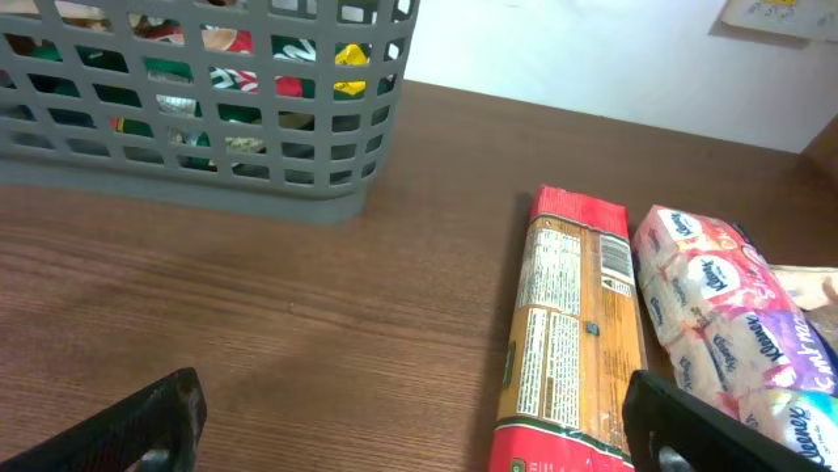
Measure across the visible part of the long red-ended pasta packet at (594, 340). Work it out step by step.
Actual size ≈ 8.3 cm
Edge pixels: (512, 328), (641, 348)
Size in pixels = √((641 - 512)² + (348 - 328)²) = 131 px
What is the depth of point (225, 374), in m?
0.240
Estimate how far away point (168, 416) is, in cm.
8.1
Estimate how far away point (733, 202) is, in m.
0.478
